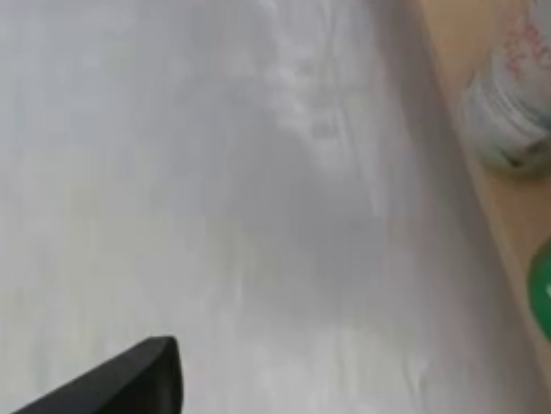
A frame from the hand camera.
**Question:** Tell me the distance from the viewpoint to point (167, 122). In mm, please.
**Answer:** 382

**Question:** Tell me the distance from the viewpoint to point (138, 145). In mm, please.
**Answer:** 376

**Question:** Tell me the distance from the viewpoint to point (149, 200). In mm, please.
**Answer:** 361

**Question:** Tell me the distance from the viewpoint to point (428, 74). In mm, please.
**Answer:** 403

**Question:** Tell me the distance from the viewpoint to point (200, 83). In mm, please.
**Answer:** 395

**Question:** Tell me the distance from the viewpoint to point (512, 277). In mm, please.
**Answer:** 304

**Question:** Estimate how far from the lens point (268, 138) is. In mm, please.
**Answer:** 380

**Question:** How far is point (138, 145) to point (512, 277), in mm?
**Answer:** 196

